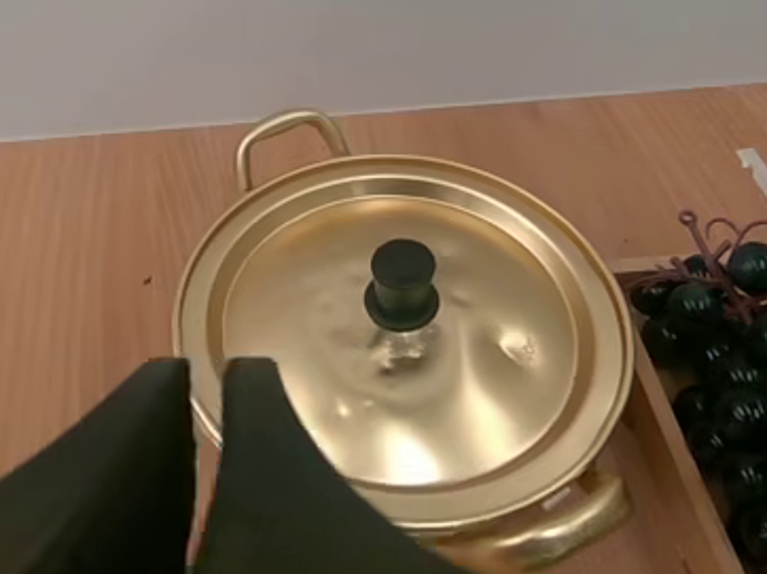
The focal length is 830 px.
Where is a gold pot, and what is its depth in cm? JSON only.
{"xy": [460, 392], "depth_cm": 28.6}
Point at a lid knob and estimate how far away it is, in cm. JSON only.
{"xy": [399, 297], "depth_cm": 29.4}
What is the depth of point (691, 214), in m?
0.429
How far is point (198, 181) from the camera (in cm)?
47.0
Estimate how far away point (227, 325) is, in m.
0.316
